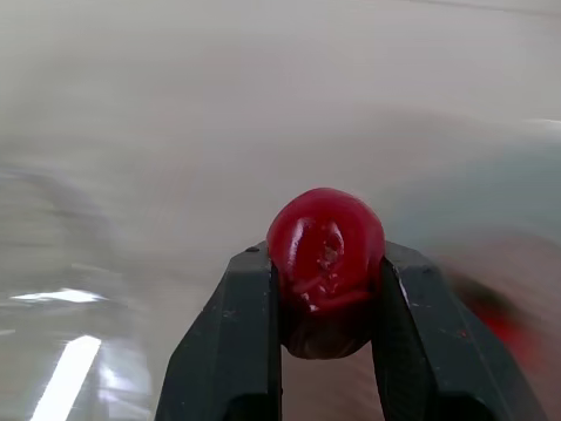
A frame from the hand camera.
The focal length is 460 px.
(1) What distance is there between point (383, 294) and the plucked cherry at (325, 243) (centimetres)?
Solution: Straight line: 1.3 centimetres.
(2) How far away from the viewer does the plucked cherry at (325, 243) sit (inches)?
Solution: 3.1 inches.
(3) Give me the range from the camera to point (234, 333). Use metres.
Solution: Somewhere near 0.063 metres.
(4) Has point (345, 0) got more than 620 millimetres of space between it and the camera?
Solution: No.
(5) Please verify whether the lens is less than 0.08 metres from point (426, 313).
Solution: Yes.
